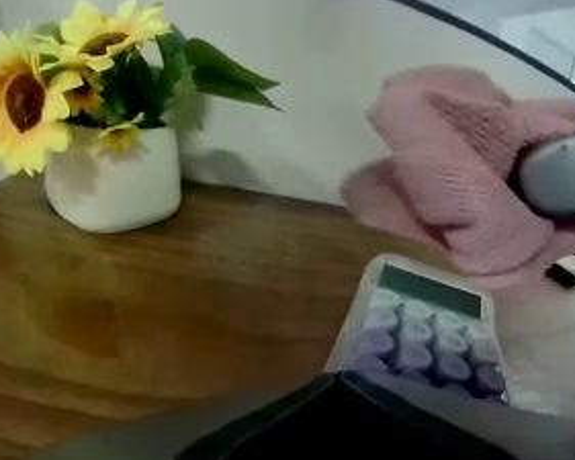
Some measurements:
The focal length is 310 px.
1. please estimate depth for pixel 387,9
Answer in a sentence.
Along the camera's viewing axis, pixel 387,9 is 11.7 in out.
2. the depth at the cloth at pixel 461,172? Answer in a sentence. (Use None if it's out of view.)
The z-distance from the camera to the cloth at pixel 461,172 is 3.1 in.
3. Locate any sunflowers with one point. (Use None if it's out of view.)
84,103
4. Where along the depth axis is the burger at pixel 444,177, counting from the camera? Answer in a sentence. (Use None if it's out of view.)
None
